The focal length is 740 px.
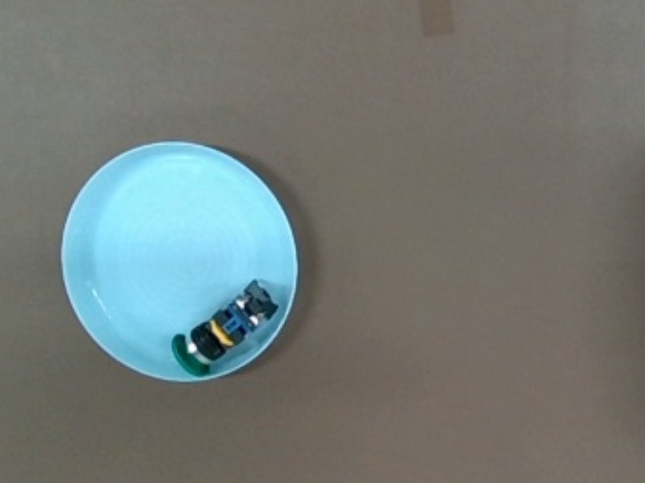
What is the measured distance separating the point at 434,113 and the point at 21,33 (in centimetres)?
32.6

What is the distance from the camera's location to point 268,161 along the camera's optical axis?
56.8 cm

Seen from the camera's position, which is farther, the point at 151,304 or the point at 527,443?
the point at 151,304

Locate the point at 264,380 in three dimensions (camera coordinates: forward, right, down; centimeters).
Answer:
(59.4, -4.5, 11.0)

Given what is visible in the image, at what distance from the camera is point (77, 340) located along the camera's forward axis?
620 millimetres

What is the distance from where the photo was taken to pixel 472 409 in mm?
564

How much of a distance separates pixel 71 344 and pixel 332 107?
0.287 m

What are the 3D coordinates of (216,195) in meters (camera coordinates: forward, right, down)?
(0.579, -0.080, -0.036)

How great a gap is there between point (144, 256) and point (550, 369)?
1.073 ft

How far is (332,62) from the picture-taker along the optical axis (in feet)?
1.794

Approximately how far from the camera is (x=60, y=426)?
0.634 meters

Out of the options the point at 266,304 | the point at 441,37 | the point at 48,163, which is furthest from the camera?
the point at 48,163

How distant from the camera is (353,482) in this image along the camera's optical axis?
592mm

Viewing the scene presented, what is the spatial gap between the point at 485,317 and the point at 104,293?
0.992ft

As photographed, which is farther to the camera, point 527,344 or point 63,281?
point 63,281

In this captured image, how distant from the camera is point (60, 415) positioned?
24.89 inches

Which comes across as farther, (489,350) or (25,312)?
(25,312)

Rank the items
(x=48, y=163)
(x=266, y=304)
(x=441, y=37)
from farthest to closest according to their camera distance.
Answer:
(x=48, y=163) → (x=266, y=304) → (x=441, y=37)

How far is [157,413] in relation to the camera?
615mm

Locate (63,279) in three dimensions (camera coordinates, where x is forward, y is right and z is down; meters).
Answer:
(0.614, -0.206, 0.030)

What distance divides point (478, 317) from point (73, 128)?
0.346 metres

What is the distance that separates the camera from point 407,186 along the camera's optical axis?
21.64 inches

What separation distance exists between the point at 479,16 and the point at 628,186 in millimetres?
164
